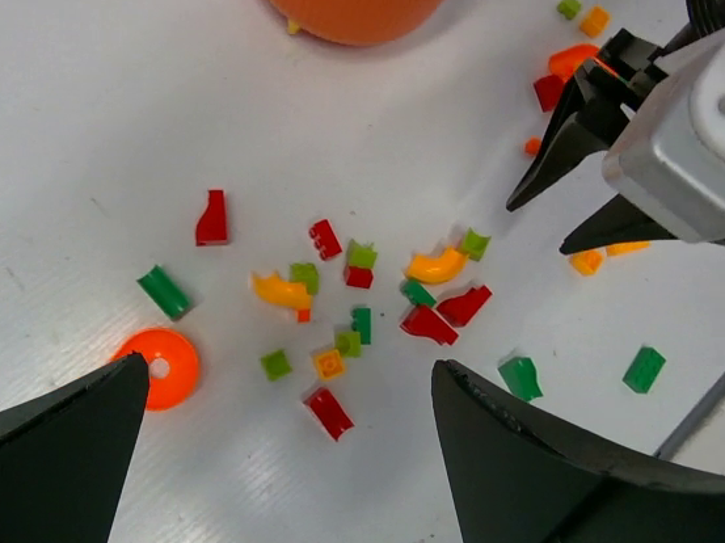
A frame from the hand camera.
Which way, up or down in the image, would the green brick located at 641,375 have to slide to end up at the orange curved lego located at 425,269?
up
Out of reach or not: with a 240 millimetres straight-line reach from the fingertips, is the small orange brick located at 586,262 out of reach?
yep
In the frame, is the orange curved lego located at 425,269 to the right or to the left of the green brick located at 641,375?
left
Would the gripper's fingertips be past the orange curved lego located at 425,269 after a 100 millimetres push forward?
nope
